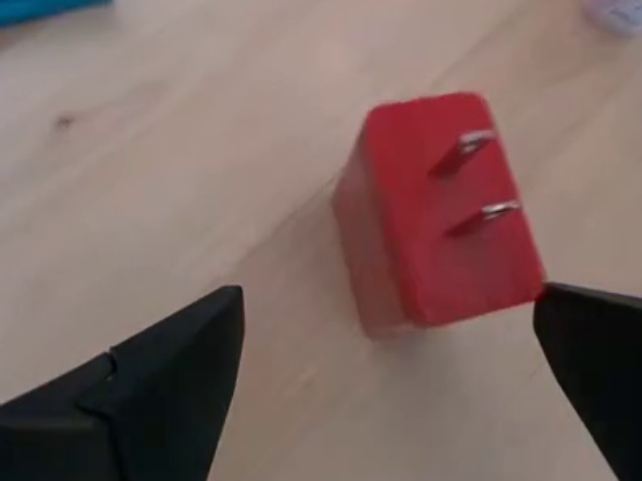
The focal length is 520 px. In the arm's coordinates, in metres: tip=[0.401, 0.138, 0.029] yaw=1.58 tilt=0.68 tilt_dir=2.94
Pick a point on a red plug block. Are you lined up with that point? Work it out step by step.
Red plug block: pixel (443, 213)
Going straight down, the gripper lands at: (399, 310)
Offset right in the image ≈ 0.006 m
Offset up in the image ≈ 0.017 m
Image right, in the arm's axes = (cos(yaw), sin(yaw)) = (cos(1.58), sin(1.58)) = (-0.009, 1.000)
Image up, in the arm's axes = (-sin(yaw), cos(yaw)) = (-1.000, -0.009)
Move = offset right × image right + offset up × image up = 0.006 × (-0.009, 1.000) + 0.017 × (-1.000, -0.009) = (-0.017, 0.006) m
New position = tip + move = (0.401, 0.138) + (-0.017, 0.006) = (0.384, 0.144) m
Length of the move = √((-0.017)² + 0.006²) = 0.018 m
Lined up (within 0.02 m)? 0.018 < 0.02, so yes
